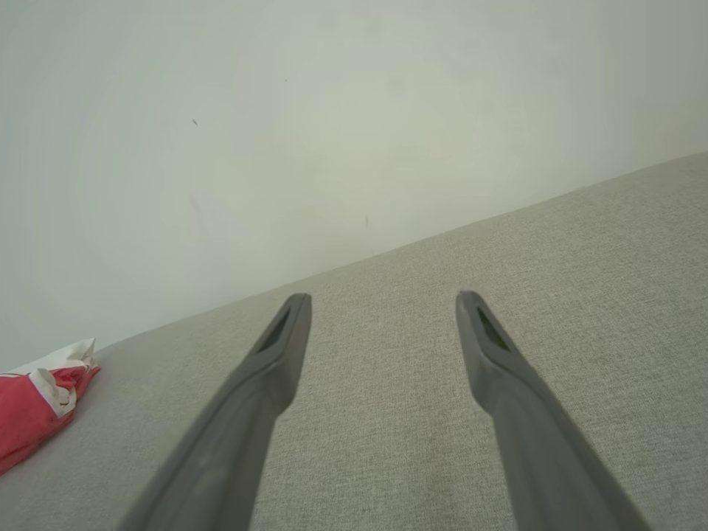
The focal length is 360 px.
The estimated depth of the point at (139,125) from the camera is 635 millimeters.
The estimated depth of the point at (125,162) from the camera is 668 millimeters.
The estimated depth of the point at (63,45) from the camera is 601 millimeters.
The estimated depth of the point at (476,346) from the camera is 85 millimeters.
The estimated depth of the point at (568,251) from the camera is 301 millimeters.
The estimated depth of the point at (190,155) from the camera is 642 millimeters.
